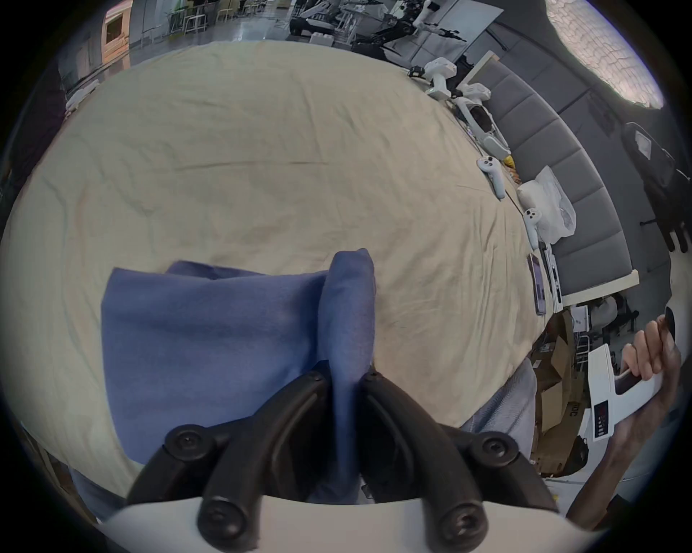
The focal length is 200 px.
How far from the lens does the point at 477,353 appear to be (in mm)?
239

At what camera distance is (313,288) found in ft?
0.531

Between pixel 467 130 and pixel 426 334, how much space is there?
0.730 meters

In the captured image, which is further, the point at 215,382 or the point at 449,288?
the point at 449,288

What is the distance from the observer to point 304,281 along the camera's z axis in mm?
162

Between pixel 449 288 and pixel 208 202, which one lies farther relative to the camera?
pixel 449 288

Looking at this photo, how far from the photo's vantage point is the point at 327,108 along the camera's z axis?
0.268m

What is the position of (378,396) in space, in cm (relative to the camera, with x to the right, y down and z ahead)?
(1.3, 5.0, 7.5)

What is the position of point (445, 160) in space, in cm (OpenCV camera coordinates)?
(20.6, -24.3, 35.0)

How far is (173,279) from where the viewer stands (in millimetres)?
126

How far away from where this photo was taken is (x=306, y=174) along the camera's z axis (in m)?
0.213

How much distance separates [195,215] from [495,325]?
425 millimetres

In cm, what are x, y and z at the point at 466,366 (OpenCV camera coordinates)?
(16.0, 12.0, 22.5)

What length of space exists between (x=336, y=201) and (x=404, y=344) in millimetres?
171

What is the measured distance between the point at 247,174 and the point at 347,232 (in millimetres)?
128

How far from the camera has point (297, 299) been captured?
15.6 centimetres

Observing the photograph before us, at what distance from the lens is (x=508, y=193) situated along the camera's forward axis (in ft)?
1.537

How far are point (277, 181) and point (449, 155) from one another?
0.387 meters

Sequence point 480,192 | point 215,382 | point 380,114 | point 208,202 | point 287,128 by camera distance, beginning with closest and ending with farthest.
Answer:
point 215,382
point 208,202
point 287,128
point 380,114
point 480,192

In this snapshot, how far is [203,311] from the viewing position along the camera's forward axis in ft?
0.423

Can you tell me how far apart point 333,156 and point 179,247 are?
0.688 ft

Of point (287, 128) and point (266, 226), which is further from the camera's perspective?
point (287, 128)

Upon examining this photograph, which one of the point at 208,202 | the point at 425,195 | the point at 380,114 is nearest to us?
the point at 208,202
